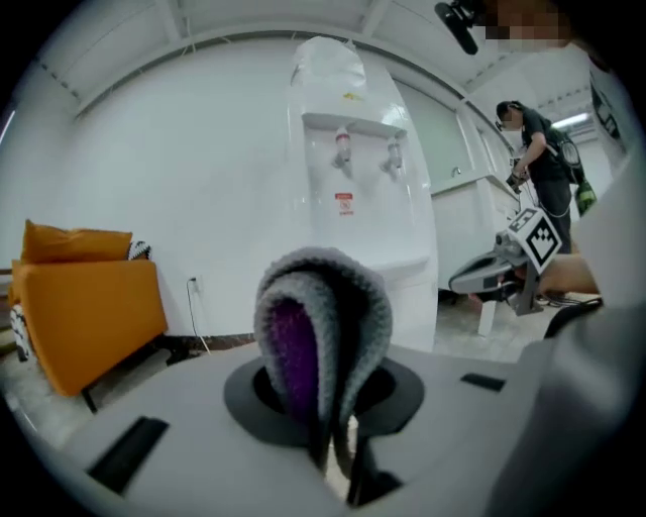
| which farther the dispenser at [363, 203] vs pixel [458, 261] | pixel [458, 261] |
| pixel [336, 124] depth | 10 inches |
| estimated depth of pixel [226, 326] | 26 inches |
